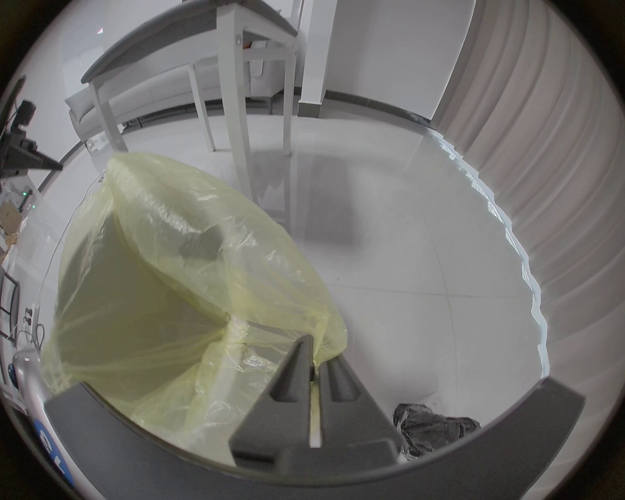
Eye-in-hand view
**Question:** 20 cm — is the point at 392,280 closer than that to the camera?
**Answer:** no

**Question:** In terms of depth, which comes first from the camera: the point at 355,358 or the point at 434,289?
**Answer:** the point at 355,358

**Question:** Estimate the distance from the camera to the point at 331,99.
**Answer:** 126.3 cm

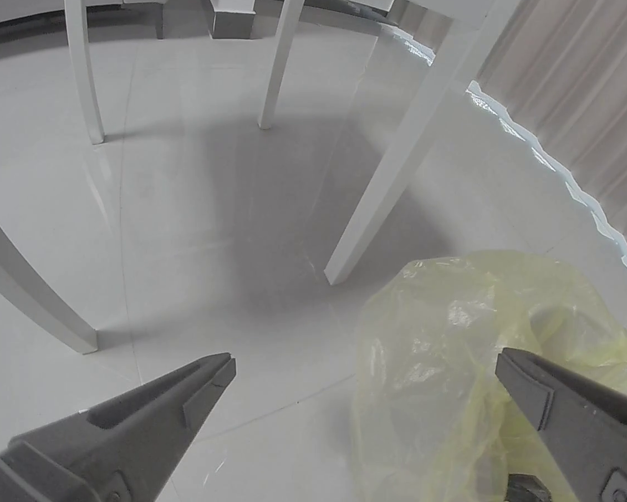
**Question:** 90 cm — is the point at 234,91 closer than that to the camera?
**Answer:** yes

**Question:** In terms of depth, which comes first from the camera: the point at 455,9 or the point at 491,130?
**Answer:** the point at 455,9

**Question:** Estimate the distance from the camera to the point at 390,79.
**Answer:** 94.1 cm

